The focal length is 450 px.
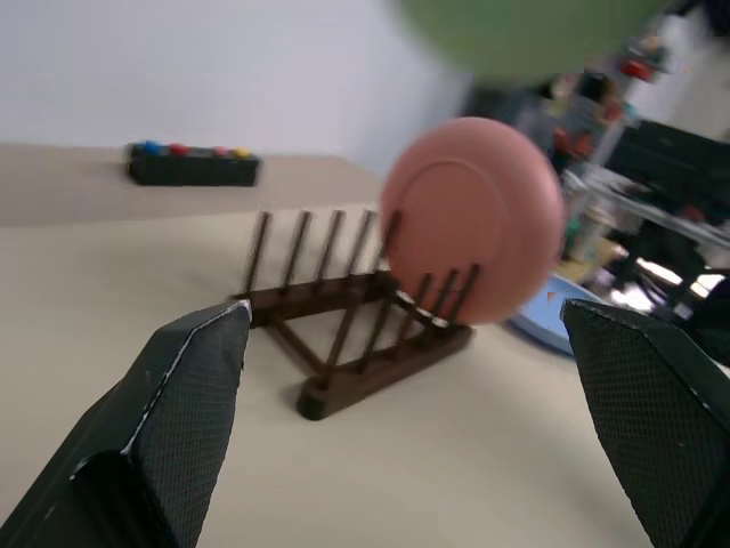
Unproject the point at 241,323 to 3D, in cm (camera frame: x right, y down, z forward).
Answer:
(-2.7, 1.0, 9.7)

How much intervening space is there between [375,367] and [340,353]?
32mm

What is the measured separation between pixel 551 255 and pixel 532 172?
69 mm

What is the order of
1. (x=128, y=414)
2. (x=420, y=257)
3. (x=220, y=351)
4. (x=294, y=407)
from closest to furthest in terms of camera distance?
1. (x=128, y=414)
2. (x=220, y=351)
3. (x=294, y=407)
4. (x=420, y=257)

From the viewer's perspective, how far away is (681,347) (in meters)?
0.072

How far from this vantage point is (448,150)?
0.393 metres

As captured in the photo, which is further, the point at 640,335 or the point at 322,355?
the point at 322,355

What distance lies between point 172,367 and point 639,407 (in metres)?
0.076

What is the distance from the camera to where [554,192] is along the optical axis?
0.358 m

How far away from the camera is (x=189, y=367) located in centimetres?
7.2

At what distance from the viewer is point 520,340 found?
1.643ft

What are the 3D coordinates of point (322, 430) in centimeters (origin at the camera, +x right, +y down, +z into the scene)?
(-2.7, 9.9, 28.7)

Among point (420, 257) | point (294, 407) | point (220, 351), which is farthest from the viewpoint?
point (420, 257)

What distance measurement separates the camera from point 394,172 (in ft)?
1.448

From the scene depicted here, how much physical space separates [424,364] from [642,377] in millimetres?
317

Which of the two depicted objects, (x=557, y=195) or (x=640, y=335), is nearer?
(x=640, y=335)

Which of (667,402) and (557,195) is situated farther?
(557,195)

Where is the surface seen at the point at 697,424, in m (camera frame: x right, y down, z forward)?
(0.047, 0.021, 0.063)

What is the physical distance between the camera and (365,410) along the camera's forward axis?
0.319m

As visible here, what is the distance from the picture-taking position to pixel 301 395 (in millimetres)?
300

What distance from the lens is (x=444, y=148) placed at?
0.395 m

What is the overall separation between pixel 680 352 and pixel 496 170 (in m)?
0.320
